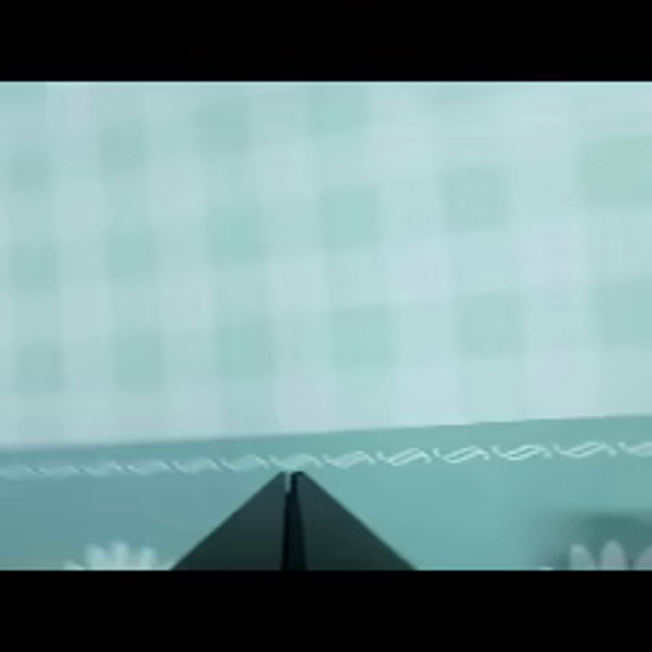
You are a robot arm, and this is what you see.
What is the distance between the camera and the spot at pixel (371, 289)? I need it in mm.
435
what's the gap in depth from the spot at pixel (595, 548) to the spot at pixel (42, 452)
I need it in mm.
113
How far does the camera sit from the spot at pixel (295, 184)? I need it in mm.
452
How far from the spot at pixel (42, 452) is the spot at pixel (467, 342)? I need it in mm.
322
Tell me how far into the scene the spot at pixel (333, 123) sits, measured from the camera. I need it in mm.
446
